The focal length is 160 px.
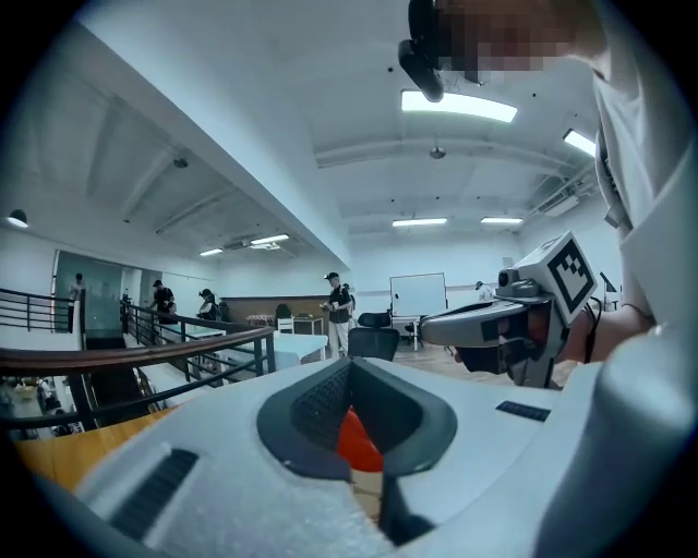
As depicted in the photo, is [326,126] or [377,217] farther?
[377,217]

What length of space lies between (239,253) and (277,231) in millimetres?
2349

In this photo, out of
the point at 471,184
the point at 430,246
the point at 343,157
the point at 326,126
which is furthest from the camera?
the point at 430,246

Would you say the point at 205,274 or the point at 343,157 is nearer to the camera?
the point at 343,157

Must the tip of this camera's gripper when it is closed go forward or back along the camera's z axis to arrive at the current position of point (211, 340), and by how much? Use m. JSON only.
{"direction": "forward", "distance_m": 0.652}

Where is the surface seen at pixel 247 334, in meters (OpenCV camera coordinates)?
(-0.733, 0.417, 1.054)

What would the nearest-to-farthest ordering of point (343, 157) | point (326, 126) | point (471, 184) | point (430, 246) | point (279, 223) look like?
point (326, 126)
point (343, 157)
point (471, 184)
point (279, 223)
point (430, 246)

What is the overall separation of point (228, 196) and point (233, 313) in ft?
14.78

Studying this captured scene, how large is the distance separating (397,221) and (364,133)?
1956 millimetres

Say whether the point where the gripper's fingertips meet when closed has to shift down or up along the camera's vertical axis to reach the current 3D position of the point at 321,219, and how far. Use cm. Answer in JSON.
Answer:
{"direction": "up", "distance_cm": 99.6}

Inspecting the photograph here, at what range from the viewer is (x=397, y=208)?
152.60 inches

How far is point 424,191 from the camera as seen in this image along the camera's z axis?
3.23m

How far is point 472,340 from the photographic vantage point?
0.410ft

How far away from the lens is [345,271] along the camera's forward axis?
494.8 centimetres

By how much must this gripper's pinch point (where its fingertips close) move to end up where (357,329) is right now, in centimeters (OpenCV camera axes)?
(8.1, 47.3, 148.1)

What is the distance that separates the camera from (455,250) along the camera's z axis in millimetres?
4516

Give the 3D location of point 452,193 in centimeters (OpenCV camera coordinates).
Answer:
(240.1, -193.3, 321.4)

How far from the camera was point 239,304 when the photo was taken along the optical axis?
5.54 m

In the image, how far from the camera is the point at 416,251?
4.71 meters

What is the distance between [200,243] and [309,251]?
415.7cm

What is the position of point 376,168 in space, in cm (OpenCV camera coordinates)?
(52.0, -197.4, 266.3)

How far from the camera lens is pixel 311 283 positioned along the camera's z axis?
515.7 centimetres

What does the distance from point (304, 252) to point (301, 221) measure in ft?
11.54

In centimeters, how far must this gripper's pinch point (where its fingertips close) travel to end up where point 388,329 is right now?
141.5

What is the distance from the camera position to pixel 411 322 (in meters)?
4.20

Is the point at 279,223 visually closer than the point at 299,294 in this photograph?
Yes

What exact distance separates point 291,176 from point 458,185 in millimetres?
3413
